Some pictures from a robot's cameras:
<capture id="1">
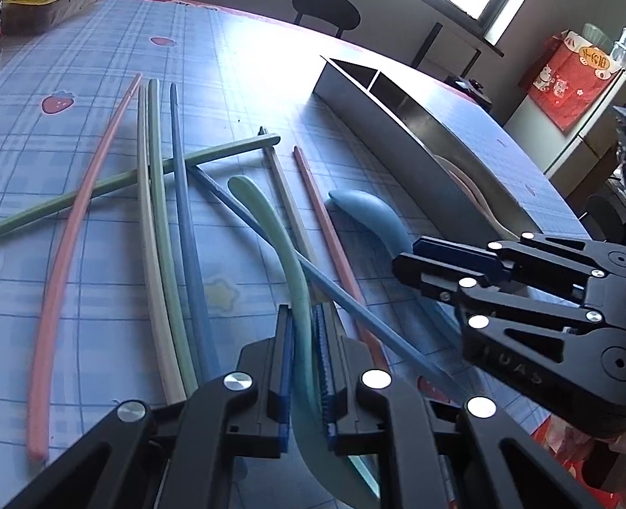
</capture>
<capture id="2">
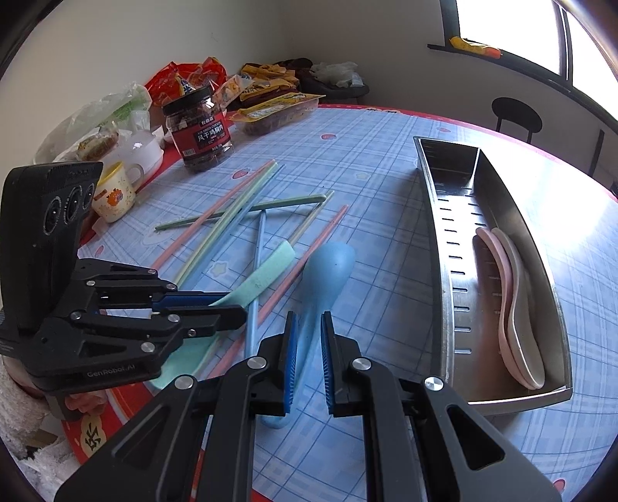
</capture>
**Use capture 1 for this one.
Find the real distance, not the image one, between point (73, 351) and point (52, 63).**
24.5 centimeters or so.

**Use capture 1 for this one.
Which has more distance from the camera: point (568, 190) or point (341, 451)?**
Point (568, 190) sits farther back.

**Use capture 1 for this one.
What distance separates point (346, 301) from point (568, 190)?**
Somewhere around 224.7 centimeters.

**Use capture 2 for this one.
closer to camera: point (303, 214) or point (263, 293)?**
Pretty sure it's point (263, 293).

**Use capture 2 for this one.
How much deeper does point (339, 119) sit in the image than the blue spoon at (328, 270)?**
Something like 26.0 centimeters.

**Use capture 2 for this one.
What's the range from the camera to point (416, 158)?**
I'd estimate 28.2 centimeters.

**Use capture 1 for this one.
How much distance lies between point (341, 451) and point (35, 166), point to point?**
I get 19.0 centimeters.

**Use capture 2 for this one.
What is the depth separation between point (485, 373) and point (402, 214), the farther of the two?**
About 10.5 centimeters.

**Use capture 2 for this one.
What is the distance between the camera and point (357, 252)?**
That's 19.3 centimeters.

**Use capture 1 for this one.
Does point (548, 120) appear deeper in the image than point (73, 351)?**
yes

